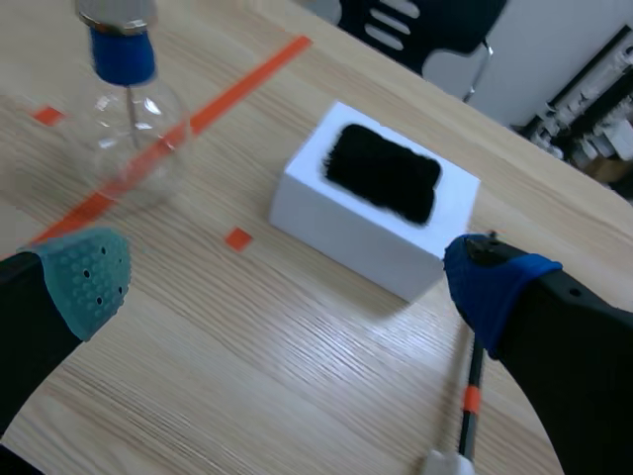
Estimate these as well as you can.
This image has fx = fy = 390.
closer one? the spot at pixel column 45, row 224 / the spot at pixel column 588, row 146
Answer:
The spot at pixel column 45, row 224.
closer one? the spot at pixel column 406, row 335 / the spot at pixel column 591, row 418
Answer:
The spot at pixel column 591, row 418.
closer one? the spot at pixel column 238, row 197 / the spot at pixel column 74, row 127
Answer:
The spot at pixel column 74, row 127.
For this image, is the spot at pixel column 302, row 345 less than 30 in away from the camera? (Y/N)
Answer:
Y.
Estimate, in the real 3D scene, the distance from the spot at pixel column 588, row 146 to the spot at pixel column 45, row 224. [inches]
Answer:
Approx. 78.7 in.
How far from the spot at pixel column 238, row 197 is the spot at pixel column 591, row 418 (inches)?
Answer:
Approx. 13.3 in.
